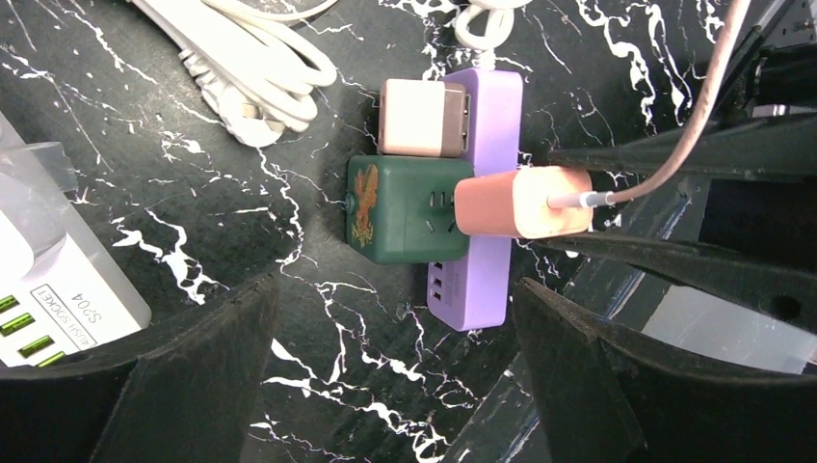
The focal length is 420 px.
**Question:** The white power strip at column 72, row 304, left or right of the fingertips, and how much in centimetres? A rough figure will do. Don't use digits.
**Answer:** Fourteen centimetres to the left

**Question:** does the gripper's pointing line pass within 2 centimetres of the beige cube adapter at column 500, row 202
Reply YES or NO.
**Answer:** NO

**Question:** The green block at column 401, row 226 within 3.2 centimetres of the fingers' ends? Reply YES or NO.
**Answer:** NO

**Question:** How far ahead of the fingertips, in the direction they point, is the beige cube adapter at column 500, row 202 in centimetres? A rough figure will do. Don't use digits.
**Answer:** Three centimetres

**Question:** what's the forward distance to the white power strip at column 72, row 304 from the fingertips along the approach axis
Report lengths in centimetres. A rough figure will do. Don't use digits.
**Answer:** One centimetre

